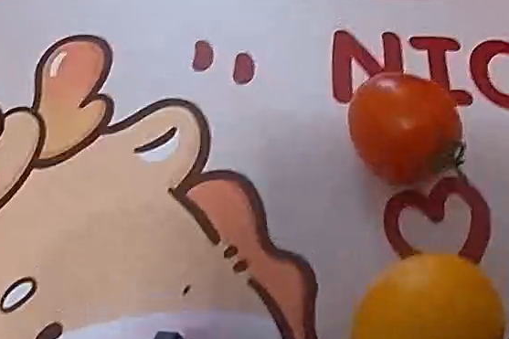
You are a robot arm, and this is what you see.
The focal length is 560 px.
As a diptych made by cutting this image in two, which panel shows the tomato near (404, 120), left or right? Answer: right
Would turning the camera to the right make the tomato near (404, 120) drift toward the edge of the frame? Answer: no
